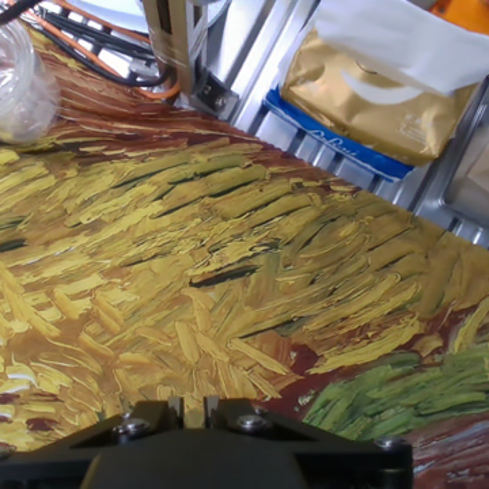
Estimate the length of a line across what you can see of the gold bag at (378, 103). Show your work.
Real size ≈ 13.4 cm
Edges: (288, 73), (453, 129)
Size in the image = √((453 - 288)² + (129 - 73)²) = 174 px
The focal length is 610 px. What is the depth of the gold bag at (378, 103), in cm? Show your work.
Distance from the camera = focal length · real size / size in the image = 610 · 13.4 / 174 = 47.0 cm
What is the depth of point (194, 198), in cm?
54.8
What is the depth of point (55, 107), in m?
0.531
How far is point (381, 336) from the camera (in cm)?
54.6
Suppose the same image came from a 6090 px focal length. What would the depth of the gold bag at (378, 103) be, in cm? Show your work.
Distance from the camera = focal length · real size / size in the image = 6090 · 13.4 / 174 = 469.0 cm
